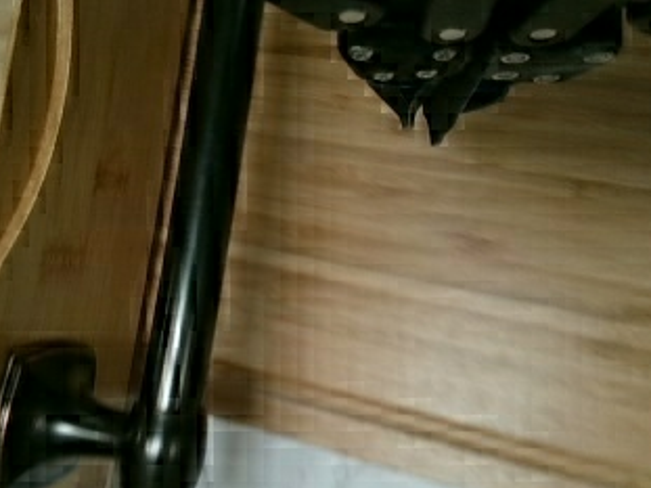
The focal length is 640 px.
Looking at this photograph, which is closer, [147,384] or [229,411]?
[147,384]

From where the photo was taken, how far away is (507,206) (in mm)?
263

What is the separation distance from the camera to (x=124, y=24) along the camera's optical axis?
256mm

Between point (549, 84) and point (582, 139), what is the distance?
2.6 centimetres

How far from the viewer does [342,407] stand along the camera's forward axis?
27.0 centimetres

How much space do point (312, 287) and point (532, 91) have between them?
0.397 ft

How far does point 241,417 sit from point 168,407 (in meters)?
0.071

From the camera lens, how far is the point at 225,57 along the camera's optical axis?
0.736 feet

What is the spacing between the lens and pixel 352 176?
0.279 metres

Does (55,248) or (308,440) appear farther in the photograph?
(308,440)

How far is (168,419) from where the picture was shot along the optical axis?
21.3 cm

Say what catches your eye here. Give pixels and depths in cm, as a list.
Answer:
- bar [201,237]: 22.0 cm

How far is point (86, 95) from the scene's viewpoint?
9.36 inches

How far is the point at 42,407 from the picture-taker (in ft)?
0.698

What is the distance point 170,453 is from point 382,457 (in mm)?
93

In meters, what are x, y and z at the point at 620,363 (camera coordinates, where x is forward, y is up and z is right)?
(0.247, -0.045, 0.110)

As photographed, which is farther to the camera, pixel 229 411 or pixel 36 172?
pixel 229 411

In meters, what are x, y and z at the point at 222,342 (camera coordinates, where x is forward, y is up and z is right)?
(0.285, -0.044, -0.045)
